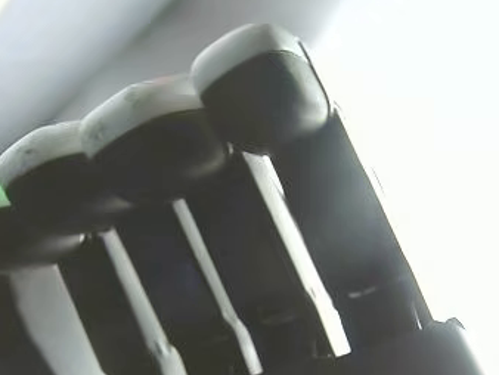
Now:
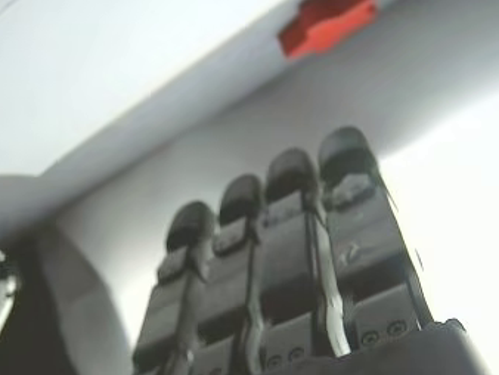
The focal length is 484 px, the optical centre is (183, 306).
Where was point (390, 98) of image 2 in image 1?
out of view
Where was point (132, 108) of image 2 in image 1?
out of view
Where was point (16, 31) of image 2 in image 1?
out of view
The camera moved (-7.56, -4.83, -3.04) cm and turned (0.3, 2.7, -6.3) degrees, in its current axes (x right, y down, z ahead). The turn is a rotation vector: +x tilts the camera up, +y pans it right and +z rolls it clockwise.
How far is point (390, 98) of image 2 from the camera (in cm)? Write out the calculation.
Match in image 1: out of view, so can't triangulate
Depth by eye: about 38.3 cm
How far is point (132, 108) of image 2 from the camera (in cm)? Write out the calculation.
Match in image 1: out of view, so can't triangulate
Depth by eye: about 31.2 cm
